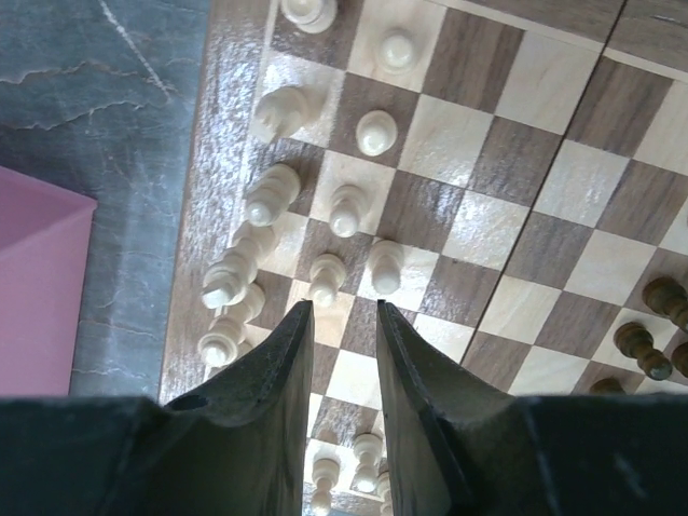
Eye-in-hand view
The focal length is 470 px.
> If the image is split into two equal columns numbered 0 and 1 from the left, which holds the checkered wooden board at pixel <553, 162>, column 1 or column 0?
Column 1
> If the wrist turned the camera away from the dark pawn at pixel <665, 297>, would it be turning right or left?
Left
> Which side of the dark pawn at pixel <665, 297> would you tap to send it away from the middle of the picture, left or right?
Left
